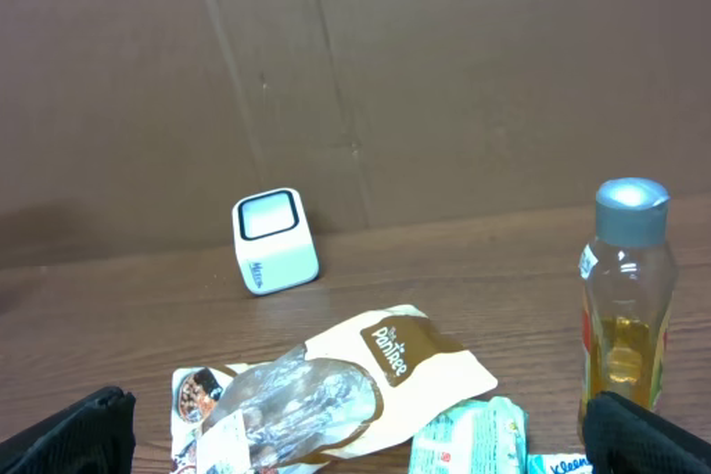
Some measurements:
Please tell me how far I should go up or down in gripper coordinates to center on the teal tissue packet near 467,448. 14.6 cm down
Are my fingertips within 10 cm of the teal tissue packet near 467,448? no
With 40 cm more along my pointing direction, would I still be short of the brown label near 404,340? no
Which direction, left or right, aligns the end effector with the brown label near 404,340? right
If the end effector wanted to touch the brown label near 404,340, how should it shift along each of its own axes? 2.5 cm right, 13.9 cm down, 21.5 cm forward
